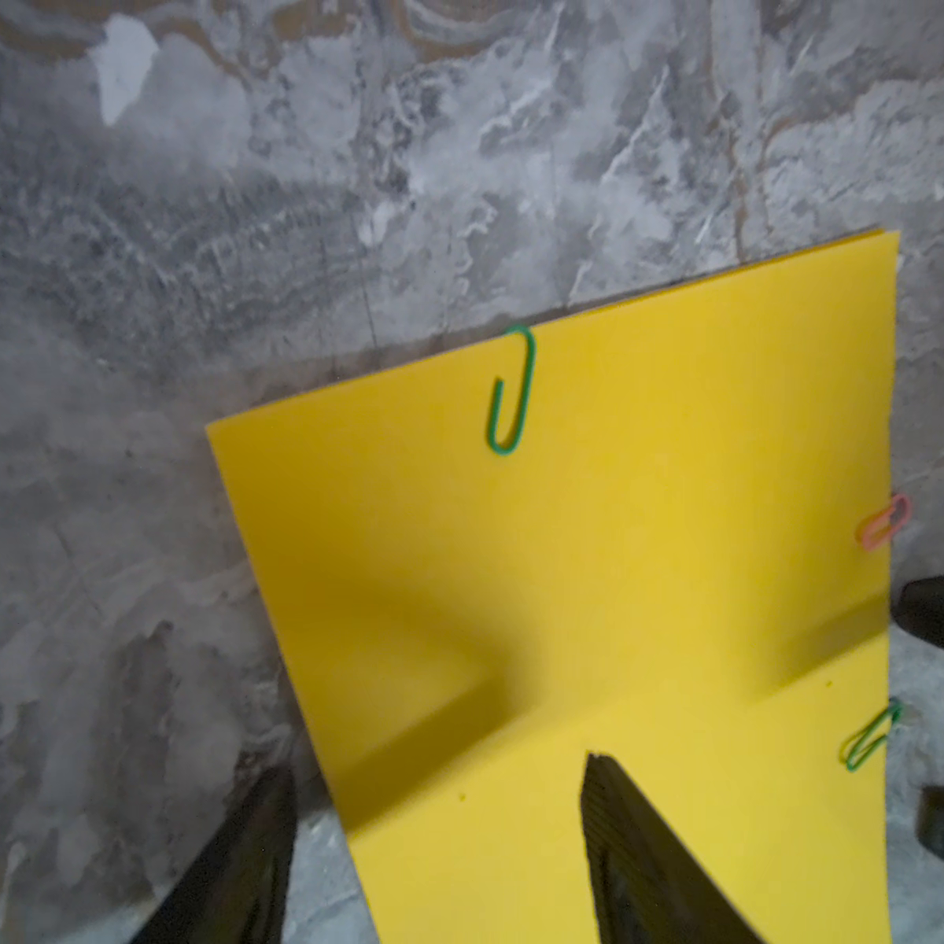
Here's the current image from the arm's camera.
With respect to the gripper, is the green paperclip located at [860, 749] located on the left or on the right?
Right
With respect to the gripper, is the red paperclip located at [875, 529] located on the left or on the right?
Right
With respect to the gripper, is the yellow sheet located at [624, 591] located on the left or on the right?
Right
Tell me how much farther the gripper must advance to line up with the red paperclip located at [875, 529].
~5.2 cm
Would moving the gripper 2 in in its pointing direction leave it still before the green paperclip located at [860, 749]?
No
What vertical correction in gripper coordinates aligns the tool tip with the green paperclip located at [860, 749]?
Down 4.1 cm
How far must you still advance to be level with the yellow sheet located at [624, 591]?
~2.6 cm
